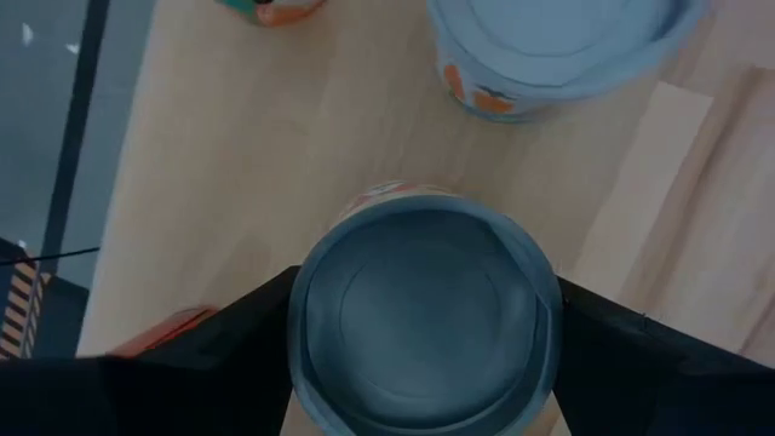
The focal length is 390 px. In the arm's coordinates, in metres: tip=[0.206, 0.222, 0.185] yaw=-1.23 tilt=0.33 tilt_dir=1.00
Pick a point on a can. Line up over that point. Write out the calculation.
Can: at (423, 317)
Going straight down, the gripper lands at: (426, 290)
Offset right in the picture ≈ 0.002 m
Offset up in the picture ≈ -0.002 m
Picture right, in the arm's axes = (cos(yaw), sin(yaw)) = (cos(-1.23), sin(-1.23)) = (0.334, -0.942)
Picture up, in the arm's axes = (-sin(yaw), cos(yaw)) = (0.942, 0.334)
Move = offset right × picture right + offset up × picture up = 0.002 × (0.334, -0.942) + (-0.002) × (0.942, 0.334) = (-0.001, -0.003) m
Goal = tip + move = (0.206, 0.222) + (-0.001, -0.003) = (0.205, 0.219) m
Distance to move = √((-0.001)² + (-0.003)²) = 0.003 m
Lined up before the move (within 0.02 m)? 0.003 < 0.02, so yes
